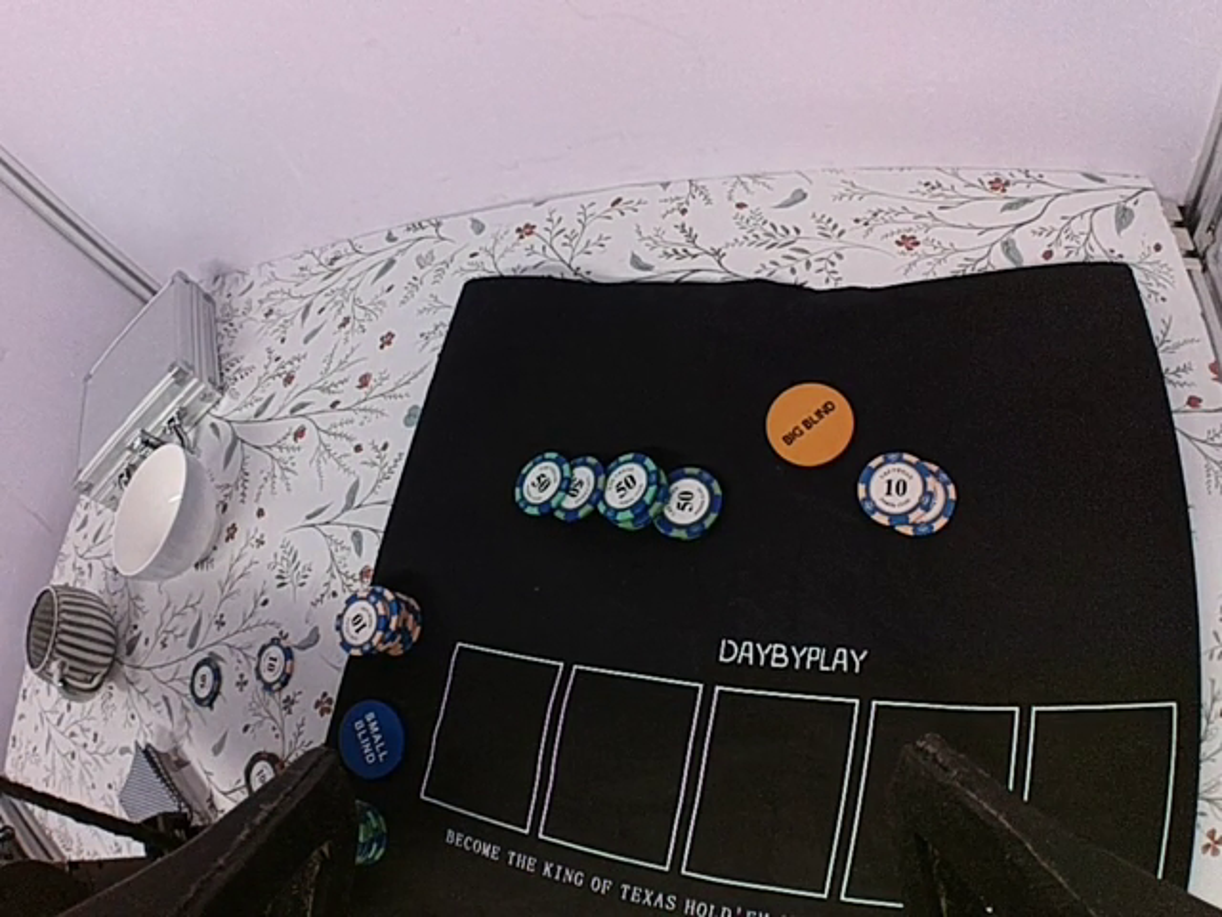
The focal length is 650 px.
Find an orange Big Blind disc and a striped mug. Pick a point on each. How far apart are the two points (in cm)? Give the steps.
Orange Big Blind disc: pixel (808, 415), depth ≈ 34.5 cm
Striped mug: pixel (69, 631), depth ≈ 42.8 cm
Difference in the image plane ≈ 62.2 cm
Depth difference = 42.8 − 34.5 = 8.3 cm
Distance = √(difference in the image plane² + depth difference²) = √(62.2² + 8.3²) = 62.8 cm
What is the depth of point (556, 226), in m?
0.499
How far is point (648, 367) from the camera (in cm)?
39.6
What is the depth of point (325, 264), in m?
0.612
